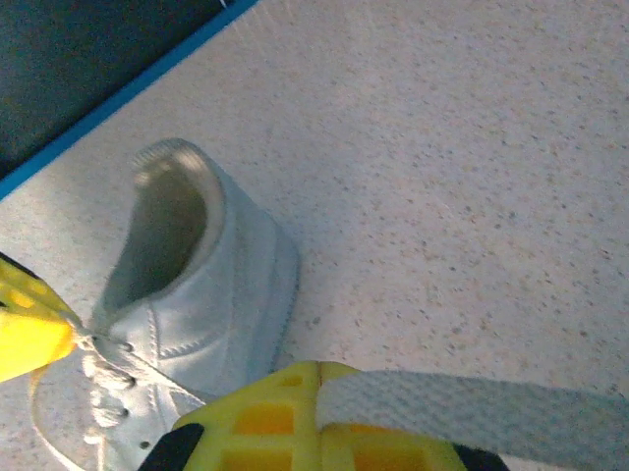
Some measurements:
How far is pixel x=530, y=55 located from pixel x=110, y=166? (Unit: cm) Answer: 41.5
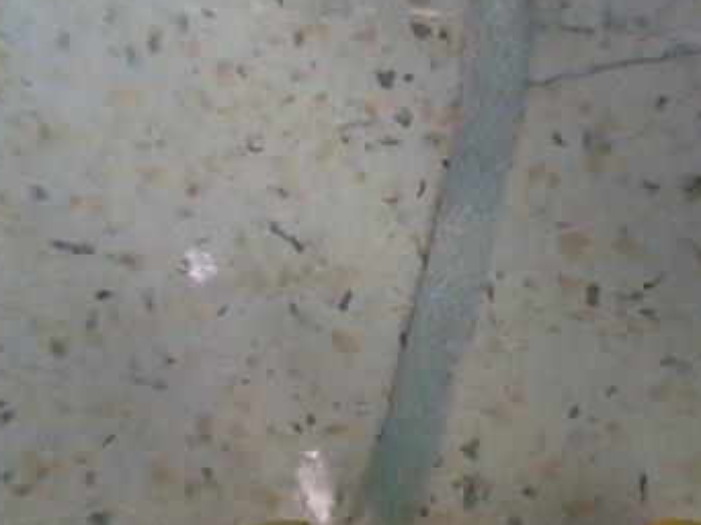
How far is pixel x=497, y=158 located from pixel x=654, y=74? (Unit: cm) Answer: 2.4
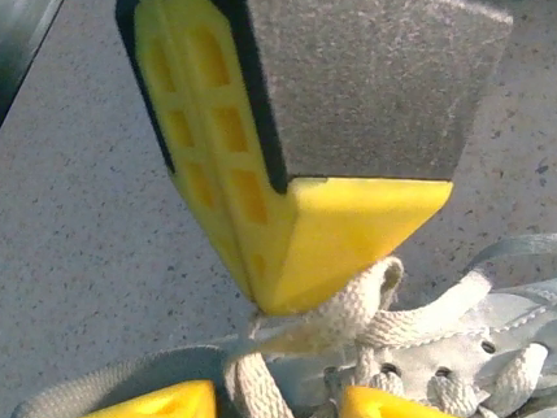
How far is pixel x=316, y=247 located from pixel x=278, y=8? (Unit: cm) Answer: 3.8
